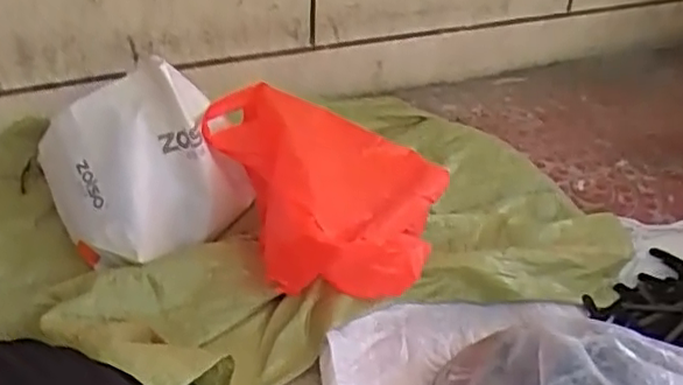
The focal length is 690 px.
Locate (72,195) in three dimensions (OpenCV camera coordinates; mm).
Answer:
(-355, 4, 917)

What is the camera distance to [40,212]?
1.001 meters

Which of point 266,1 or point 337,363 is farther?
point 266,1

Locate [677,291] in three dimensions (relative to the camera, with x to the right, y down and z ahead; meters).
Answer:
(0.469, 0.137, 0.969)

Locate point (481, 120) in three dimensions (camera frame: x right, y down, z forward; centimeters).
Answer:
(25.8, -13.2, 127.5)

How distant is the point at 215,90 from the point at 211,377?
491 millimetres

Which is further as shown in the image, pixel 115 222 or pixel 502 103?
pixel 502 103

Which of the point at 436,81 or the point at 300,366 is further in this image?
the point at 436,81

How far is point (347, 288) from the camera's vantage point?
0.845 meters

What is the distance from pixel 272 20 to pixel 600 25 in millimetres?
616

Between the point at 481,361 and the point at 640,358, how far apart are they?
0.531ft

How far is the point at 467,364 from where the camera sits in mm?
781

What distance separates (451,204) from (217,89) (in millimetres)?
420

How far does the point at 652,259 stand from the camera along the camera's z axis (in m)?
1.010

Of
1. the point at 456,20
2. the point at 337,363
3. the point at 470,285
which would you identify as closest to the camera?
the point at 337,363

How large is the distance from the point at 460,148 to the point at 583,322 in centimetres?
41.6

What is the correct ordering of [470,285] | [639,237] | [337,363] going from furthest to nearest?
1. [639,237]
2. [470,285]
3. [337,363]

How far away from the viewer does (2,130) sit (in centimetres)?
106.2

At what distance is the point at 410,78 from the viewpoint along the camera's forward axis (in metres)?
1.233

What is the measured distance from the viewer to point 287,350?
2.832 feet

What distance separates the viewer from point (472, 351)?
798mm

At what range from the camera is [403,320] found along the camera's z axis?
0.915 metres

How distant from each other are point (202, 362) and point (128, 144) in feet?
0.998
